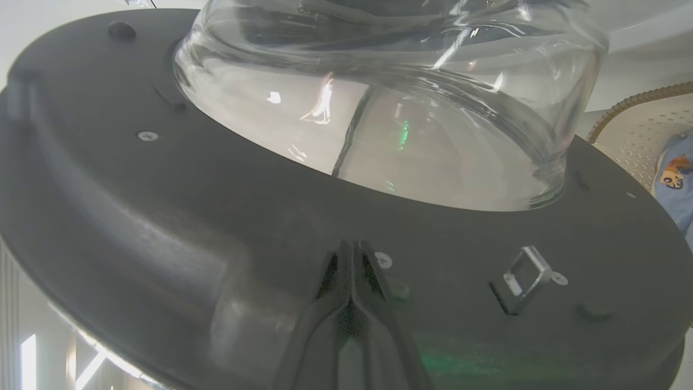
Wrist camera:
1. depth of the spot at (673, 63)
13.1 in
2. Which has the larger depth value, the spot at (657, 74) or the spot at (666, 8)?
the spot at (657, 74)
3. Depth reading at the spot at (677, 83)?
14.0 in
4. How far does the spot at (673, 63) sit from the spot at (24, 363)?
116.8 in
5. Would you say the spot at (24, 363) is behind the spot at (657, 48), depth-wise, from the camera's view? Reply YES or NO.
YES
6. how far is it the spot at (666, 8) to the spot at (657, 74)
4.3 in
7. So how far is the spot at (657, 48) from the spot at (677, 83)?
2.6 in
